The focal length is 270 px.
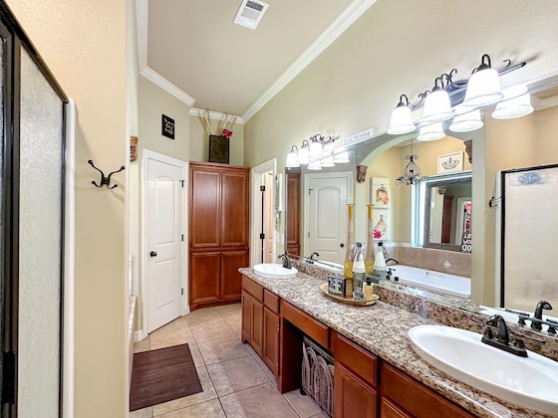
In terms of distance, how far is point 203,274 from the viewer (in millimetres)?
3761

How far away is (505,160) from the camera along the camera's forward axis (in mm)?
1310

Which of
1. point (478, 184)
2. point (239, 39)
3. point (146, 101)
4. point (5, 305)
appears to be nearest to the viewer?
point (5, 305)

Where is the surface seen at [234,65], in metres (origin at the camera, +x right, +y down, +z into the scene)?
(-0.48, -1.54, 2.88)

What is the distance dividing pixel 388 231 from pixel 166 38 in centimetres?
252

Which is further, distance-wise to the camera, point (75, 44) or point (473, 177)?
point (473, 177)

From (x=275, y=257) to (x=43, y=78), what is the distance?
266cm

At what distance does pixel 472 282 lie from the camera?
139cm

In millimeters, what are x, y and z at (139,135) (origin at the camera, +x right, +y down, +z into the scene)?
(-1521, -793, 2855)

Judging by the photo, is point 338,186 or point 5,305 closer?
point 5,305

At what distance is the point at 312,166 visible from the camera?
2610 mm

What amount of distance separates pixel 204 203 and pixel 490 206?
3.20 m

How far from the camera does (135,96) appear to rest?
7.73 ft

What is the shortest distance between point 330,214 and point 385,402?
1497mm

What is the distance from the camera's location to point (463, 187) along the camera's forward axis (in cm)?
147

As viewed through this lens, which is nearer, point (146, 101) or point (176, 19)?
point (176, 19)

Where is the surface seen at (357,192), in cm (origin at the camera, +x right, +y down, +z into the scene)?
(61, -12, 213)

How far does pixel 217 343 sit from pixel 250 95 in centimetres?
307

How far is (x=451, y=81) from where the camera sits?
1475 millimetres

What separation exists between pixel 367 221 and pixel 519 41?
3.94 feet

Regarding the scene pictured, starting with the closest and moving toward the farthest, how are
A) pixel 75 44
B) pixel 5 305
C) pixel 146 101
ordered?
pixel 5 305
pixel 75 44
pixel 146 101

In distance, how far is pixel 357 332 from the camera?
1285 mm

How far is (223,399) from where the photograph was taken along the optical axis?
77.0 inches
